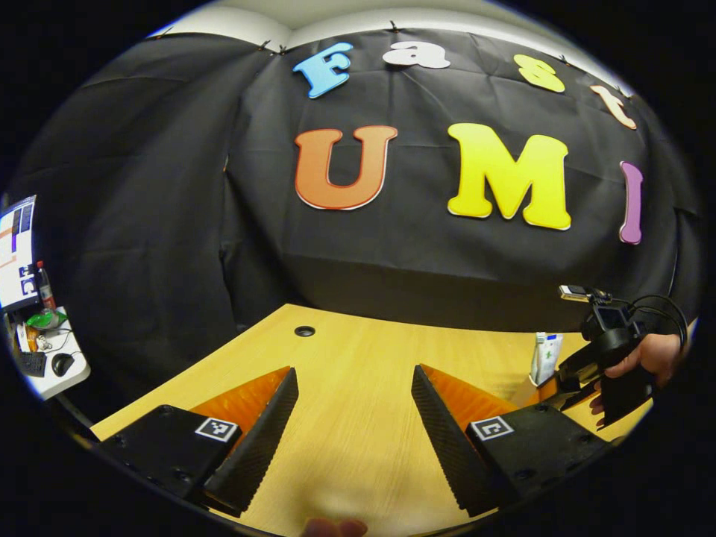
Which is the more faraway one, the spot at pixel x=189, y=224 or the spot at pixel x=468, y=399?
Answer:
the spot at pixel x=189, y=224
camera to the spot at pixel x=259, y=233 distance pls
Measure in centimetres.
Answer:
around 68.9 cm
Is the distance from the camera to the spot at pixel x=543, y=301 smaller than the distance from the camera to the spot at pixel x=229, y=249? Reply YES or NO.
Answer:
YES
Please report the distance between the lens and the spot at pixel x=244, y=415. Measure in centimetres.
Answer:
around 8.1 cm
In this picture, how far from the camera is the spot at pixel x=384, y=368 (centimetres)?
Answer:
around 41.4 cm
